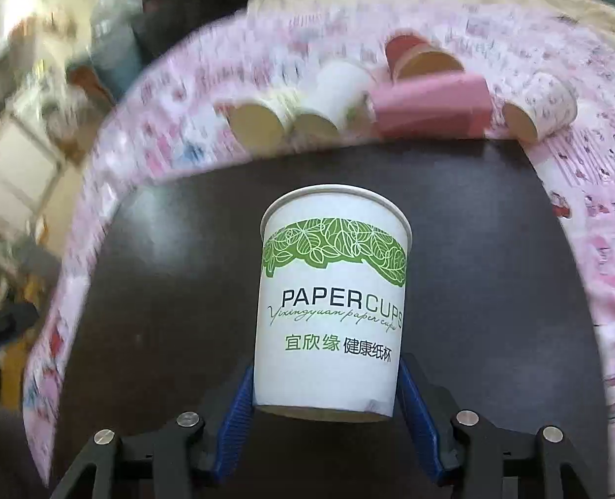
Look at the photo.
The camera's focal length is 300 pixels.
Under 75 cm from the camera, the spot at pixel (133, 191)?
Yes
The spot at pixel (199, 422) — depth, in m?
About 0.071 m
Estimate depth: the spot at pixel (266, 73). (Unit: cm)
About 44.2 cm
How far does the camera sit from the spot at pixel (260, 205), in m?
About 0.284 m
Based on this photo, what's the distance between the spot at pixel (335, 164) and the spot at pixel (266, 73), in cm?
About 27.7 cm
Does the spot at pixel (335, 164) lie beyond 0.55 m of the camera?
No
